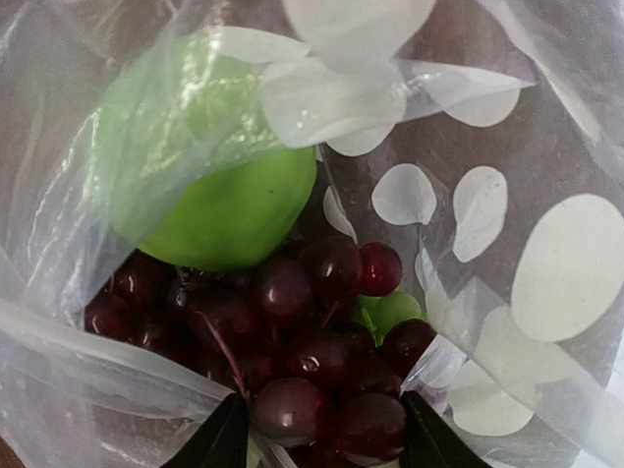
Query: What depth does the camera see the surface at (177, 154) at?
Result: ~7.3 cm
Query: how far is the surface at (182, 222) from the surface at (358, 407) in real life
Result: ~6.1 cm
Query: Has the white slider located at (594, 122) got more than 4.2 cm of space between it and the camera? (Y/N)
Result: Not in the image
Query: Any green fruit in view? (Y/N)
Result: Y
